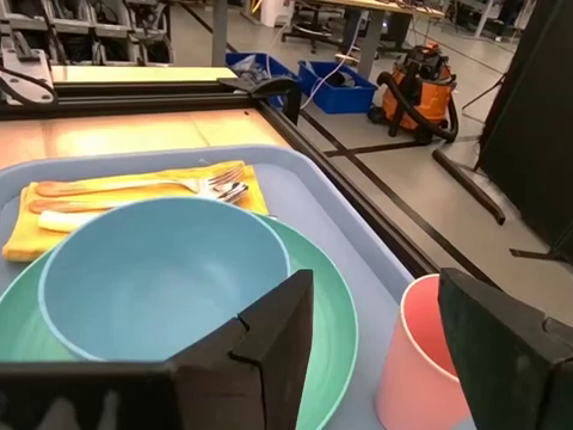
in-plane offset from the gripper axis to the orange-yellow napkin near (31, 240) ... 270mm to the left, then 76mm down.
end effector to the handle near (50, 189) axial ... 267mm.
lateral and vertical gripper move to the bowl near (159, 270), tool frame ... 151mm to the left, then 89mm down.
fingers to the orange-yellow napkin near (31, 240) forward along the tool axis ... 199mm.
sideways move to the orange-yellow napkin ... 270mm to the left.
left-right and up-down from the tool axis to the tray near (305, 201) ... 52mm to the left, then 96mm down.
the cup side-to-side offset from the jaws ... 38mm to the right.
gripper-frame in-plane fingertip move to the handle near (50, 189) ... 295mm to the left, then 51mm down.
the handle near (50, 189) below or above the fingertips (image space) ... Above.
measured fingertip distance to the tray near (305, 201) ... 381mm.
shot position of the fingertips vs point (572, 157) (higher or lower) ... Lower.
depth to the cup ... 228mm.
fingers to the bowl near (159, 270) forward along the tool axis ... 171mm.
